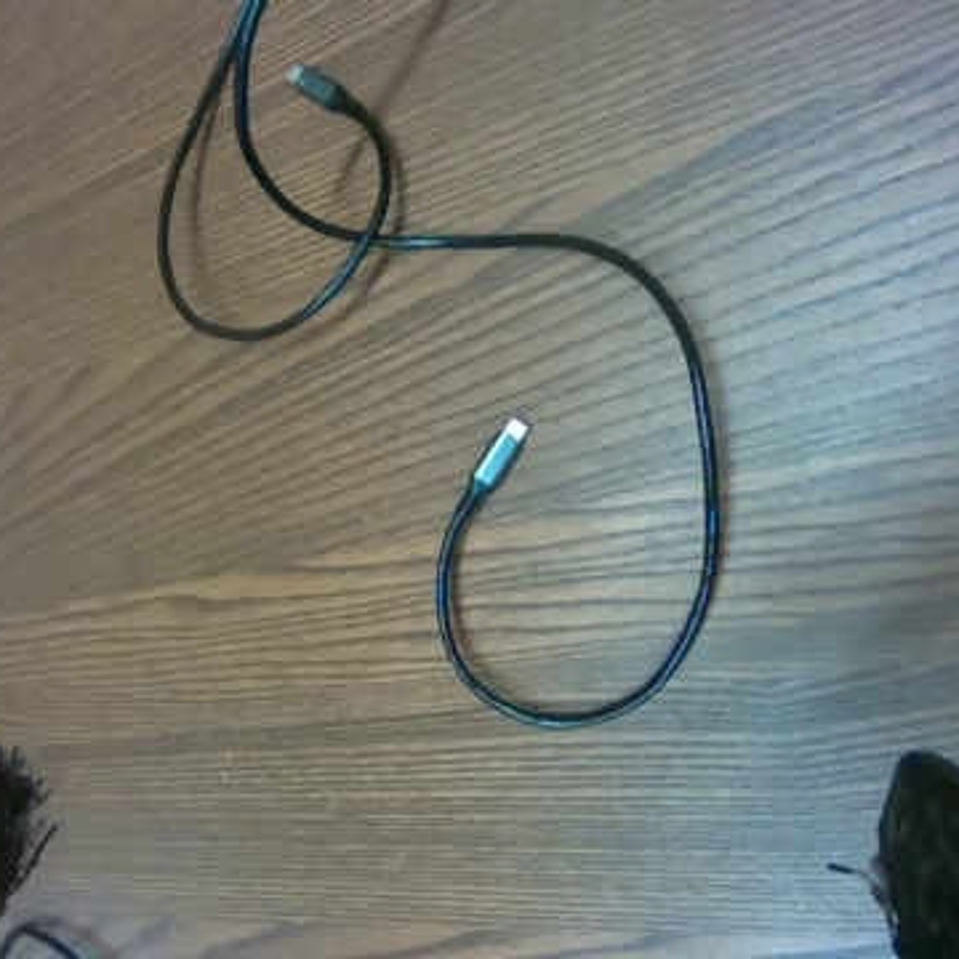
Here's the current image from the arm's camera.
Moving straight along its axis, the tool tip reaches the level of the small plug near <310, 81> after 331 mm.
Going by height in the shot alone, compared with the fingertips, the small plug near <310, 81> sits higher.
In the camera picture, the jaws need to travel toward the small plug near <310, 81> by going up.
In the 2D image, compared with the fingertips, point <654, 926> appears lower.
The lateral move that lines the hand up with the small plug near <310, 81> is 69 mm left.
